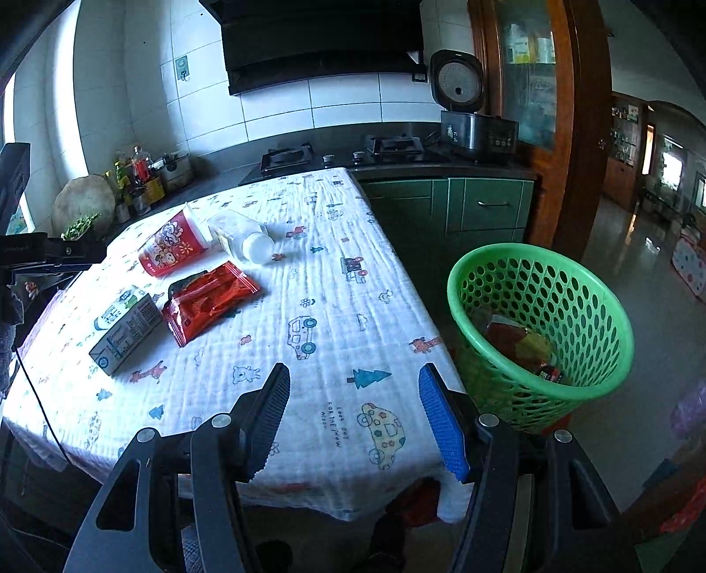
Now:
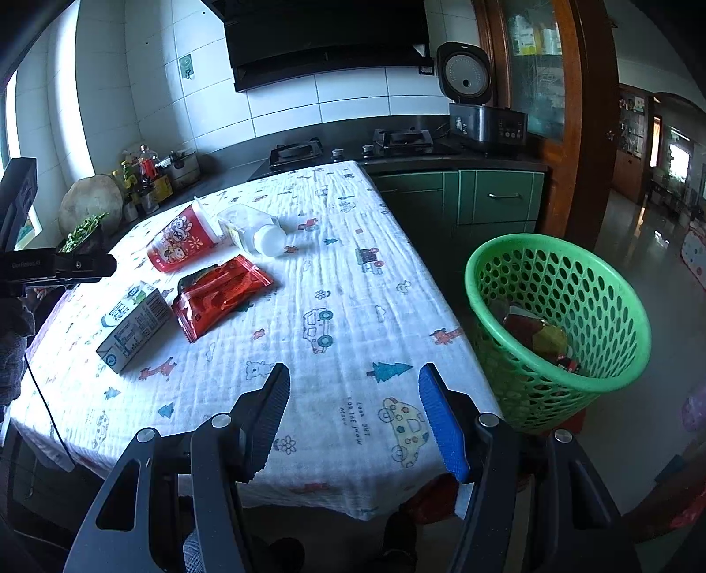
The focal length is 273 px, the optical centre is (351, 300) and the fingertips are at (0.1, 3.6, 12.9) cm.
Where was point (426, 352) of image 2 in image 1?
[404, 360]
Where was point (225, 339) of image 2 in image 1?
[213, 344]
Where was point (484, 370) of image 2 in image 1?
[462, 378]
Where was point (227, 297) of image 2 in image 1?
[216, 303]
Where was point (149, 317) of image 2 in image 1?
[141, 321]
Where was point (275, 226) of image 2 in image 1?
[263, 234]
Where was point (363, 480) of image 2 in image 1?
[342, 481]
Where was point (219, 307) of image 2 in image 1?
[208, 313]
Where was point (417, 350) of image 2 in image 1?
[396, 358]
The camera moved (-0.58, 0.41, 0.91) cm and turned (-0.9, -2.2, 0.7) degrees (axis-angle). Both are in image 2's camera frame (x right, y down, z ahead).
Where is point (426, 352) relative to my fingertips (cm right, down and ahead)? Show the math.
Same point in image 1: (404, 360)
Lens distortion: too large to triangulate
Depth by eye: about 19.7 cm
Right of the camera: about 5.6 cm
Down from the camera: about 4.0 cm
Offset = (right, down, depth) - fingertips = (5.6, 4.0, 19.7) - (0.1, 3.6, 12.9) = (5.5, 0.4, 6.8) cm
Is that point where the fingertips would close? no
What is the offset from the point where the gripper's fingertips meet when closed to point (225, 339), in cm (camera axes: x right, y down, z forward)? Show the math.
Same point in image 1: (213, 344)
Lens distortion: too large to triangulate
Depth by eye: about 23.6 cm
Right of the camera: about -11.9 cm
Down from the camera: about 3.7 cm
Offset = (right, down, depth) - fingertips = (-11.9, 3.7, 23.6) - (0.1, 3.6, 12.9) = (-12.0, 0.1, 10.7) cm
Is that point where the fingertips would close? no
